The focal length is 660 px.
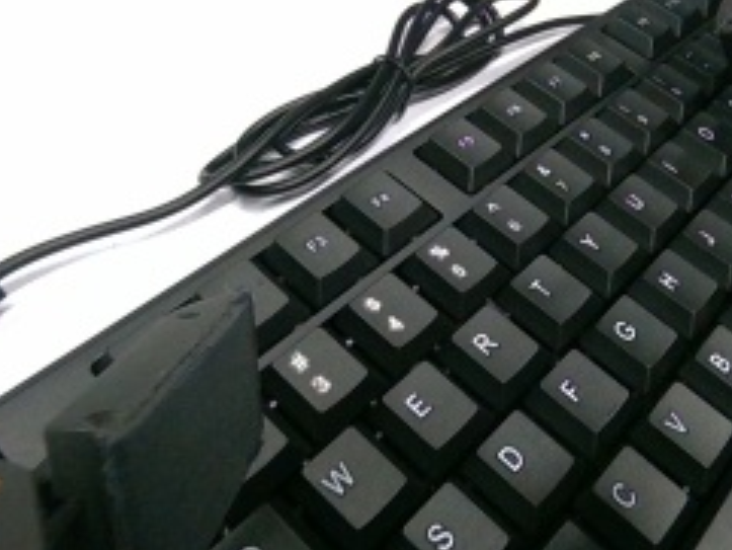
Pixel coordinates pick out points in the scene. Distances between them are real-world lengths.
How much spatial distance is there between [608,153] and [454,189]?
1.65 inches

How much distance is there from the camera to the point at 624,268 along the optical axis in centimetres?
14.0

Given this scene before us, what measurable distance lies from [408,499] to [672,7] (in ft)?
0.589

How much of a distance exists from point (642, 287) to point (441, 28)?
12.8 cm

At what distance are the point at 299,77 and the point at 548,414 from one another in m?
0.134

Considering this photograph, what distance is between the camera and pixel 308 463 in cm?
11.2

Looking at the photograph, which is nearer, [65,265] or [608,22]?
[65,265]

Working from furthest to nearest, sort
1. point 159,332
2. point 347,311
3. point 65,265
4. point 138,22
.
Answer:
point 138,22, point 65,265, point 347,311, point 159,332

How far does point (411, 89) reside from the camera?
0.632 feet

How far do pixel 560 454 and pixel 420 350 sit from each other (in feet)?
0.108

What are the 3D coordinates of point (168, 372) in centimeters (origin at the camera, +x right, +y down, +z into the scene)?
(-2.0, 1.0, 7.1)

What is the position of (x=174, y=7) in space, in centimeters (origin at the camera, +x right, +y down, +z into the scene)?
(-6.2, -8.8, 22.6)

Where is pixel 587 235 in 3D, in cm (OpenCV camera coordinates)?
(5.0, -0.9, 14.3)

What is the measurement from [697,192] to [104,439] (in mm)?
146

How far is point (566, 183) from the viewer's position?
15.3 centimetres

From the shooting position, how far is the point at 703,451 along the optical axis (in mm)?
114

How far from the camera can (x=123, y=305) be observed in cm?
15.5

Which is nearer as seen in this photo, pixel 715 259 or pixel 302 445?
pixel 302 445

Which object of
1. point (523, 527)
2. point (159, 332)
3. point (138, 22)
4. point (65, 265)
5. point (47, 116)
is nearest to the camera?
point (159, 332)

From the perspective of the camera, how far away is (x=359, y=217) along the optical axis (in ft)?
0.476

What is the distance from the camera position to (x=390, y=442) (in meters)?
0.118

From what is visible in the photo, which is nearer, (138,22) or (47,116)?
(47,116)

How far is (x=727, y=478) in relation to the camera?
0.115 m
